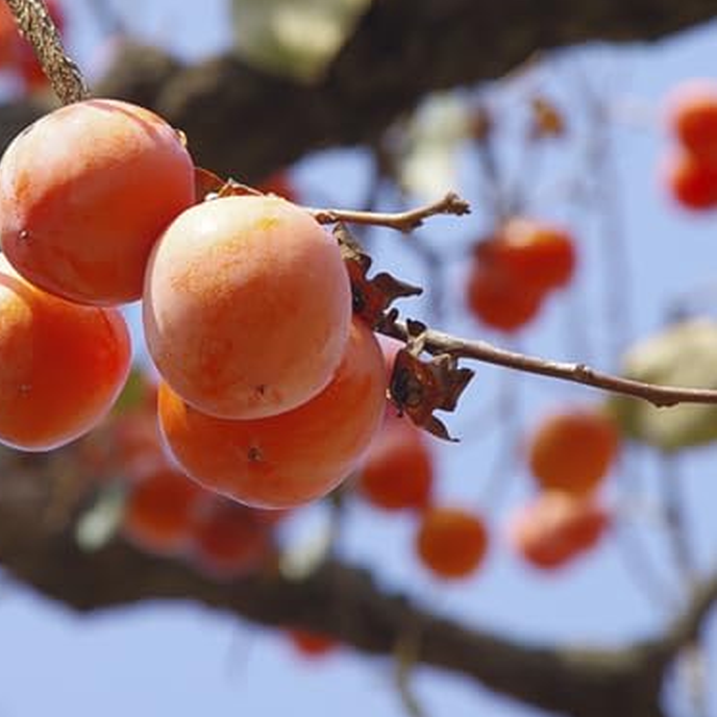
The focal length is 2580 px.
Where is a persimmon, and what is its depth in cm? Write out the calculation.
Position in the image: (285, 437)
Edge pixels: (183, 469), (383, 400)
Apparent size = sqrt((383 - 183)^2 + (469 - 400)^2) = 212 px
Actual size: about 5.6 cm
Distance = focal length * actual size / apparent size = 2580 * 5.6 / 212 = 68.2 cm
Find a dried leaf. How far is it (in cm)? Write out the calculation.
Position in the image: (366, 285)
Edge pixels: (335, 225), (387, 308)
Apparent size = sqrt((387 - 335)^2 + (308 - 225)^2) = 98 px
Actual size: about 2.6 cm
Distance = focal length * actual size / apparent size = 2580 * 2.6 / 98 = 68.4 cm
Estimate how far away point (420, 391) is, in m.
0.673
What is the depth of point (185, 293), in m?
0.644
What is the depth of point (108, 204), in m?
0.664
